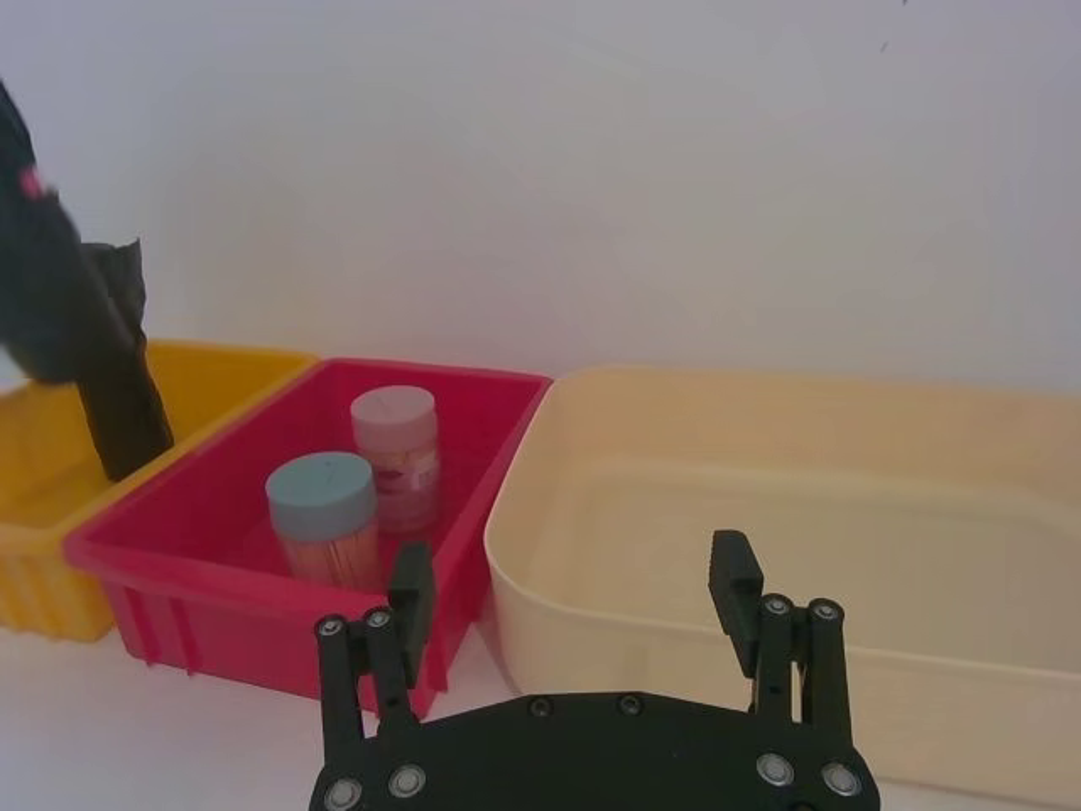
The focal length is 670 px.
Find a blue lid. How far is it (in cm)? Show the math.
Location: (321, 494)
Opposite edges: (269, 505), (374, 489)
Size in the image = sqrt((374 - 269)^2 + (505 - 489)^2) = 106 px
Actual size: about 4.7 cm
Distance from the camera = focal length * actual size / size in the image = 670 * 4.7 / 106 = 29.7 cm
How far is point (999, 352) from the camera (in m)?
0.452
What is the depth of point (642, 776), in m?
0.099
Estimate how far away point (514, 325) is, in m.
0.524
